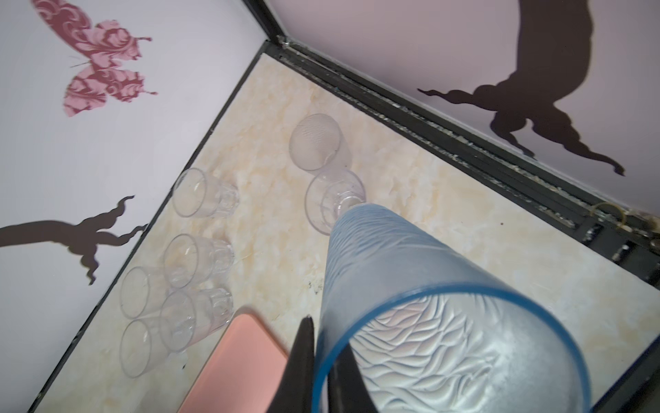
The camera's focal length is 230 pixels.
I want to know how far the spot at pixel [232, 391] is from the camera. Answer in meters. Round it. 0.40
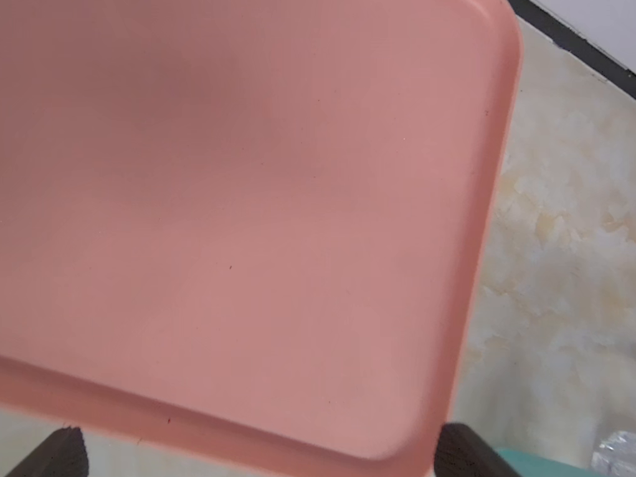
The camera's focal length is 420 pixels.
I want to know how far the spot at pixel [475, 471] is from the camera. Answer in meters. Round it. 0.09
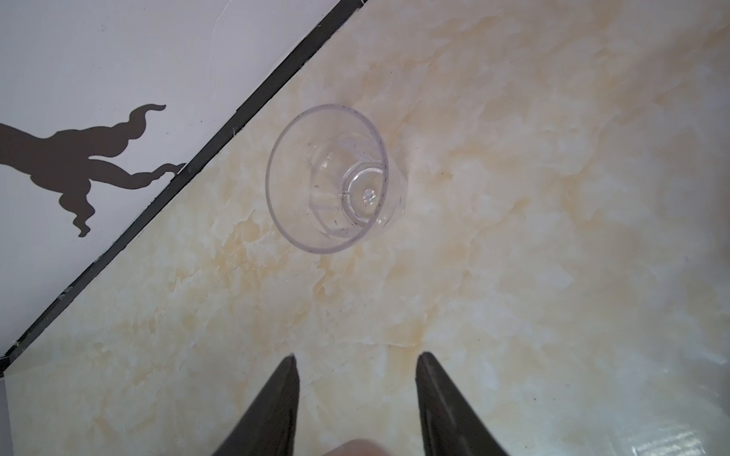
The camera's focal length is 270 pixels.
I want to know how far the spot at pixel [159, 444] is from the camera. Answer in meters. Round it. 0.34
